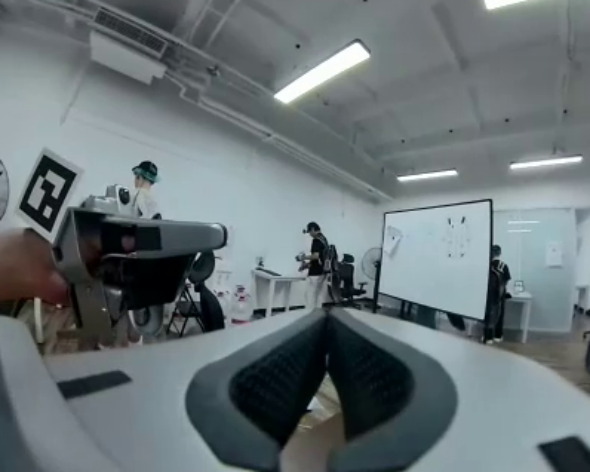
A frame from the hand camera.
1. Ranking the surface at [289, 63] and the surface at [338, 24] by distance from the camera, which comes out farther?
the surface at [289, 63]
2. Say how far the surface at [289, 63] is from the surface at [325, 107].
117 centimetres
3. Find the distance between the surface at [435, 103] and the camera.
270 centimetres
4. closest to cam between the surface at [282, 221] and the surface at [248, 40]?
the surface at [248, 40]
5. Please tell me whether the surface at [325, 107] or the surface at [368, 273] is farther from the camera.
the surface at [368, 273]
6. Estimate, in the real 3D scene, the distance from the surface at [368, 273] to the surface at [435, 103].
380 centimetres
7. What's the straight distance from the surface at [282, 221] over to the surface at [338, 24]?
304 centimetres
